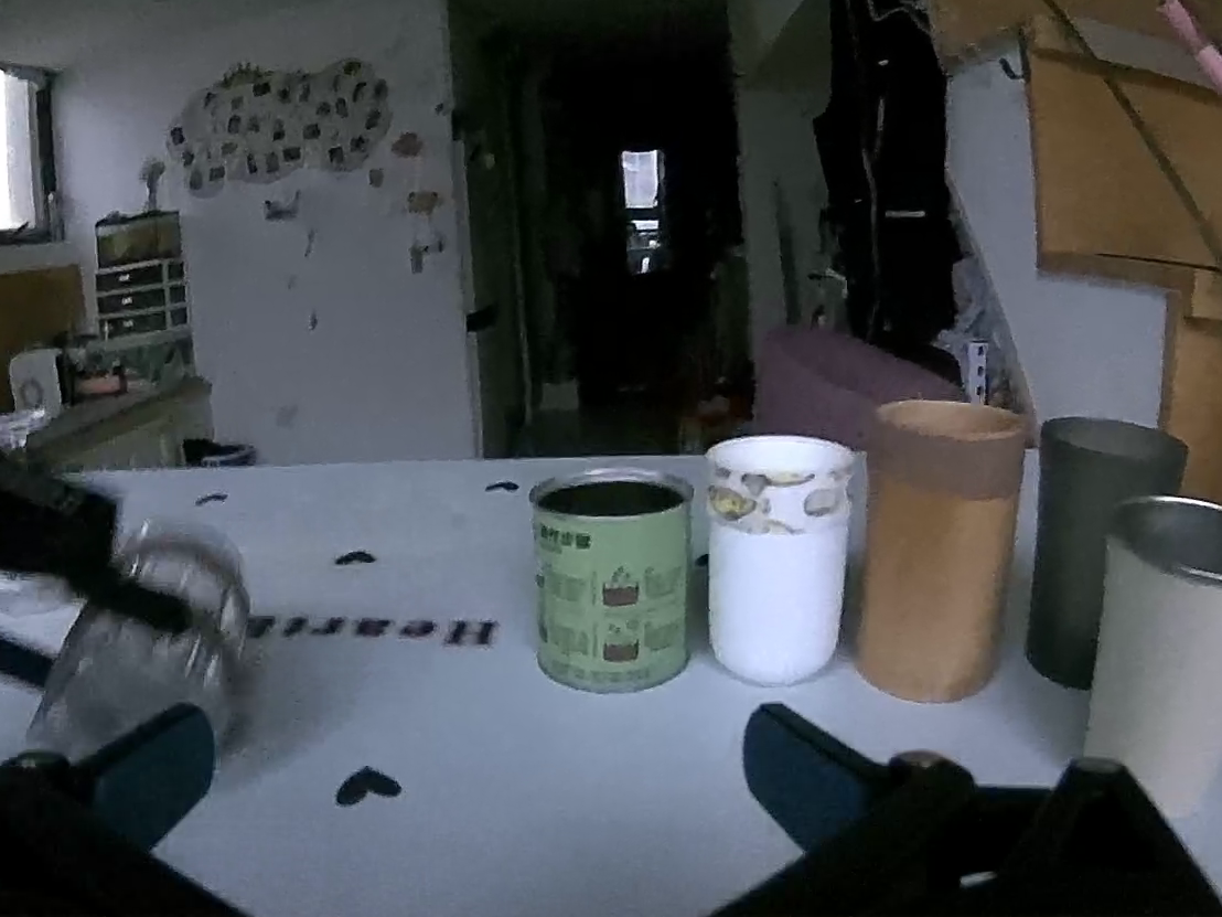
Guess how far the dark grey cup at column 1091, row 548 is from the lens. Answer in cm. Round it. approx. 27 cm
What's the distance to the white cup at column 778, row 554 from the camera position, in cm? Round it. approx. 31 cm
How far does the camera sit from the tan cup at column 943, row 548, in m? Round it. approx. 0.28 m
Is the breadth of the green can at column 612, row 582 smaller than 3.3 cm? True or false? false
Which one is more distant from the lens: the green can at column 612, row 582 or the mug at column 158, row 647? the green can
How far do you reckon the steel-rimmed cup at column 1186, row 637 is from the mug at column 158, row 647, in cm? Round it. approx. 32 cm
